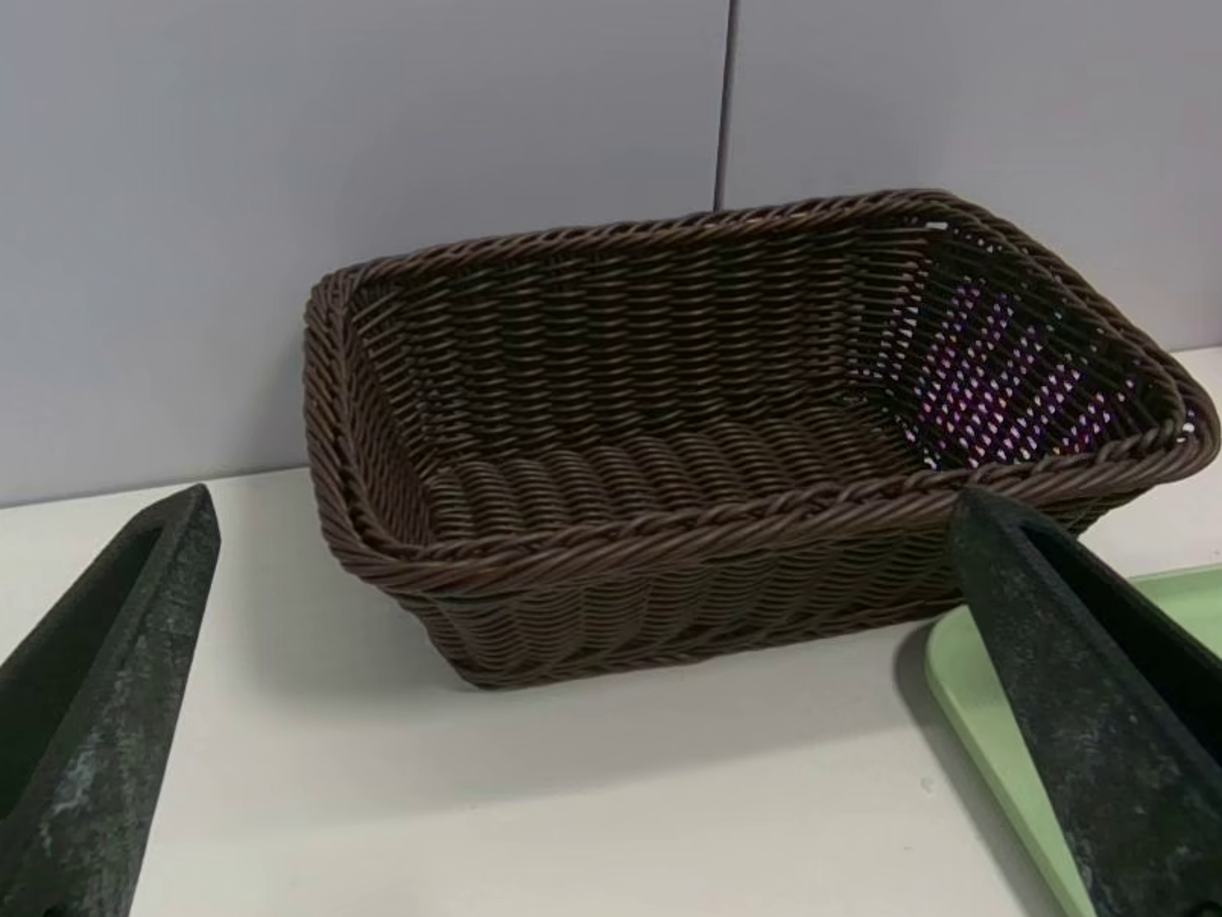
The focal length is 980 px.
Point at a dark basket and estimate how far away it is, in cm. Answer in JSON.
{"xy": [661, 415], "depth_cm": 47.0}
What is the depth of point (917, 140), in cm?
42.6
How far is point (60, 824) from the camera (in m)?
0.074
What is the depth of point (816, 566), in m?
0.328
